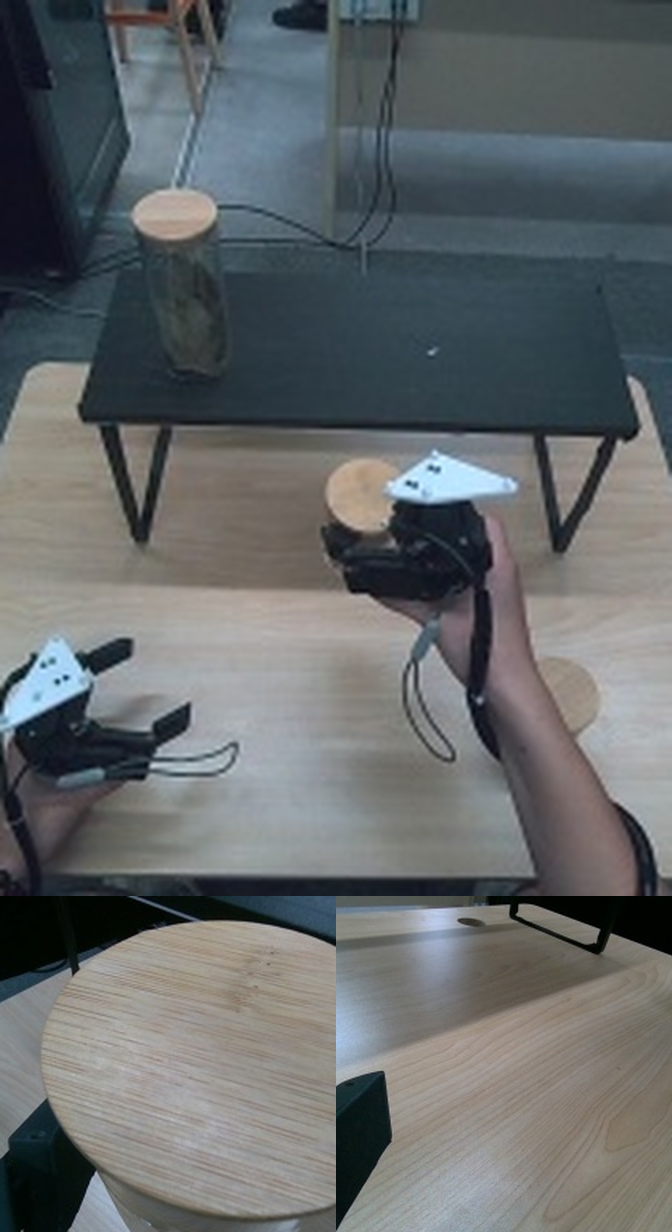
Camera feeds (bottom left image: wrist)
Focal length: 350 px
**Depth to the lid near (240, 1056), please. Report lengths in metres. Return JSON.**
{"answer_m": 0.064}

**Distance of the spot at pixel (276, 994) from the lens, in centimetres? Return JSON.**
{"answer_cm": 7.4}

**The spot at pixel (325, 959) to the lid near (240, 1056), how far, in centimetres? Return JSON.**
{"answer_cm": 3.7}

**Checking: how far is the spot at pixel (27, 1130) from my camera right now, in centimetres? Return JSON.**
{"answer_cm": 7.4}

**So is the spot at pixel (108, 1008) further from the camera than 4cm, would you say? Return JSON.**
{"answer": true}

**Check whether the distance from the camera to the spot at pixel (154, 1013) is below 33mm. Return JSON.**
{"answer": false}

